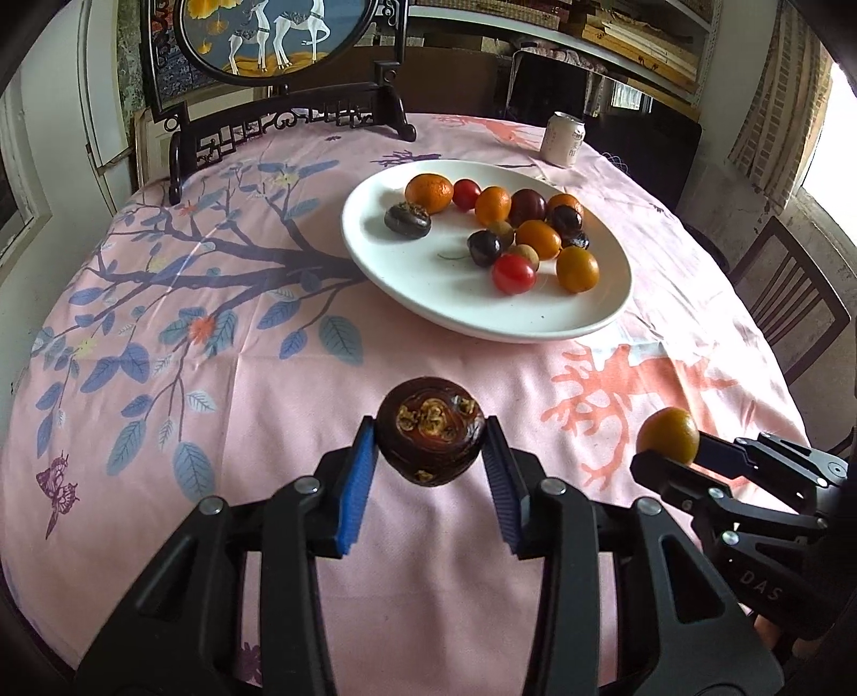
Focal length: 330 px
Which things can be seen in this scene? There are two black grippers, a white plate of assorted fruit, a can, a pink patterned tablecloth, a chair, a curtain and a dark framed picture of white deer.
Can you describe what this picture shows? A black gripper holds a dark round fruit over a table with a pink patterned cloth, while a second gripper at the right holds a small orange-yellow fruit near a white plate of assorted round items.
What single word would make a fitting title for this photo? Fruit
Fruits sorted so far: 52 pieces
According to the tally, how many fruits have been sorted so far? 52 pieces
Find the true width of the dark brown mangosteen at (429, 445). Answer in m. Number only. 0.040
